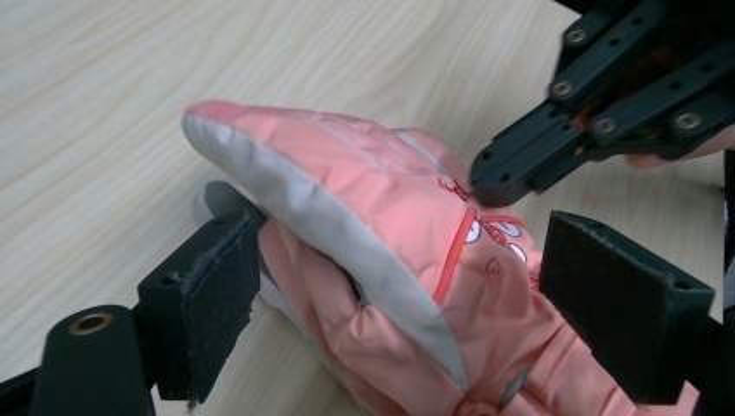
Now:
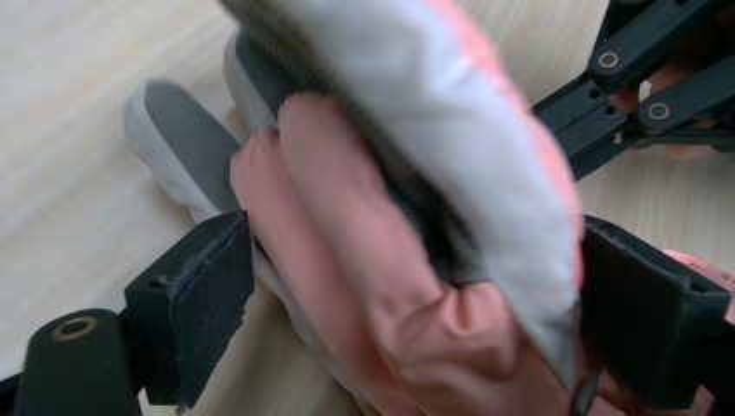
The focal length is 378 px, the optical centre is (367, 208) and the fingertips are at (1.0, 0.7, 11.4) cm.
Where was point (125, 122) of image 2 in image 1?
[193, 212]
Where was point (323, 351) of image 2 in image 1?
[316, 350]
